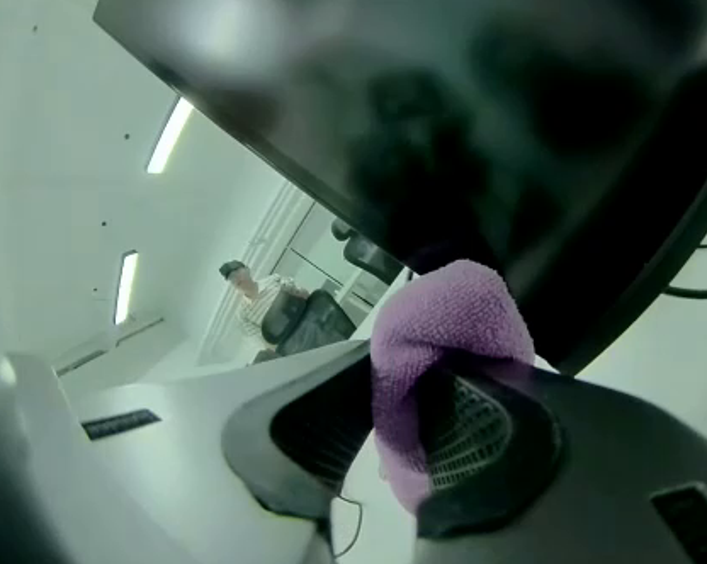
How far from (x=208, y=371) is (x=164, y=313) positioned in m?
1.469

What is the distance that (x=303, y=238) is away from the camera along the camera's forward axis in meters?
3.960

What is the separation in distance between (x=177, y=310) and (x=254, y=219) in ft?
8.737

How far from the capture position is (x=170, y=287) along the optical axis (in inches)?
177.93

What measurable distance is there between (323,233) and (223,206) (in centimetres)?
158.2

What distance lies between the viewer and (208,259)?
407.6 cm

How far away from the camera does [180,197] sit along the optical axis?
3.253m

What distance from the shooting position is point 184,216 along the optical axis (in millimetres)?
3577

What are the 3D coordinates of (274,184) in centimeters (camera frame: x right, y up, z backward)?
(-113.9, 131.6, -338.7)

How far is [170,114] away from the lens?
168.2cm

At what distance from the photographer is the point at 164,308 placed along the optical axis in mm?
4786

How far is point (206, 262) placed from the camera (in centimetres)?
410.7

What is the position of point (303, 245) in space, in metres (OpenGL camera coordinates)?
(-0.789, 0.552, -4.006)

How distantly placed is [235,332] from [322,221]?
2.729 meters

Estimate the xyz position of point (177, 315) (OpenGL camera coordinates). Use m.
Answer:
(-3.428, -0.770, -4.777)

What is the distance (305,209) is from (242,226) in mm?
995

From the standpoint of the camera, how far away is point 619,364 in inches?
7.67
